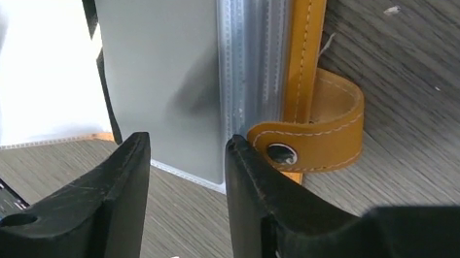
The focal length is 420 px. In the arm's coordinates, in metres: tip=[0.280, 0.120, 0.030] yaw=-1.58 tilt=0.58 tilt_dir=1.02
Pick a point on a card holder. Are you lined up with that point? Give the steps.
Card holder: pixel (308, 142)
Going straight down, the gripper lands at: (193, 133)
Gap right in the picture ≈ 0.043 m
Gap up in the picture ≈ 0.017 m (as if seen from straight overhead; perspective puts the point's pixel below the landing spot)
Picture right, in the arm's axes = (cos(yaw), sin(yaw)) = (cos(-1.58), sin(-1.58)) = (-0.009, -1.000)
Picture up, in the arm's axes = (-sin(yaw), cos(yaw)) = (1.000, -0.009)
Move = gap right × picture right + gap up × picture up = 0.043 × (-0.009, -1.000) + 0.017 × (1.000, -0.009) = (0.017, -0.043) m
Target = tip + move = (0.280, 0.120) + (0.017, -0.043) = (0.297, 0.077) m
Length of the move = √(0.017² + (-0.043)²) = 0.046 m
Lined up (within 0.02 m)? 0.046 ≥ 0.02, so no
